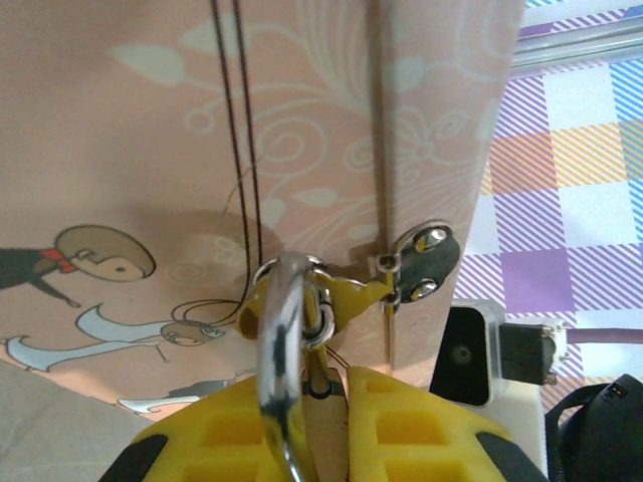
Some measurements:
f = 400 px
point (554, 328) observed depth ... 16.8 cm
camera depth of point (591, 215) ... 55.5 cm
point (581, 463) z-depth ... 19.1 cm
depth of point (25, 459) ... 13.0 cm
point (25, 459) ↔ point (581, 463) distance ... 23.7 cm
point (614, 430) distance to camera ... 19.0 cm
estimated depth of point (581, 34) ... 56.2 cm
